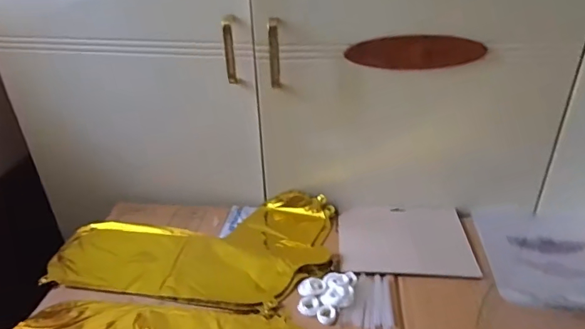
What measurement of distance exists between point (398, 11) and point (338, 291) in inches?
17.72

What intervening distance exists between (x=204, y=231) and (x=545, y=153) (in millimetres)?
563

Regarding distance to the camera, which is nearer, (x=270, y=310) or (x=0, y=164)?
(x=270, y=310)

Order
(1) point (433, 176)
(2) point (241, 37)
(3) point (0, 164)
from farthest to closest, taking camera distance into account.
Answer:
1. (3) point (0, 164)
2. (1) point (433, 176)
3. (2) point (241, 37)

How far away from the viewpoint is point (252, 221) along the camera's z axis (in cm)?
76.4

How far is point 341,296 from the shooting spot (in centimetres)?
59.1

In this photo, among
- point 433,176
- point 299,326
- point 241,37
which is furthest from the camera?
point 433,176

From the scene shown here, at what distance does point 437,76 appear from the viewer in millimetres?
716

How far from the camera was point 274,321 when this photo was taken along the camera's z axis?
570 millimetres

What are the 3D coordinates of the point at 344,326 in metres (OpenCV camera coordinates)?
(0.066, 0.204, 0.564)

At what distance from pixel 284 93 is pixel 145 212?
33.5 centimetres

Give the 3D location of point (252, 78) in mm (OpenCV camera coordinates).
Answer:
(-61, -133, 691)

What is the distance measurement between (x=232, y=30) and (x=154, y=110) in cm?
20.8

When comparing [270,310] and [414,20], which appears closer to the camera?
[270,310]

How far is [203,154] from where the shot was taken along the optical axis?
2.538 feet

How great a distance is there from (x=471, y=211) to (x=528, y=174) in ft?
0.352

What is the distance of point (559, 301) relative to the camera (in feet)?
1.965

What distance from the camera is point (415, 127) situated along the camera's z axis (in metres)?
0.749

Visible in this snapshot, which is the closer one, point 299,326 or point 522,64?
point 299,326

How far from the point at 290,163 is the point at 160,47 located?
28.3 cm

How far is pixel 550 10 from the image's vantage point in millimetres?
629

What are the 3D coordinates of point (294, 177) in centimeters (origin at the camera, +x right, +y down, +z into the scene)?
(0.4, 2.2, 75.9)

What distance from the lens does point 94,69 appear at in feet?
2.397
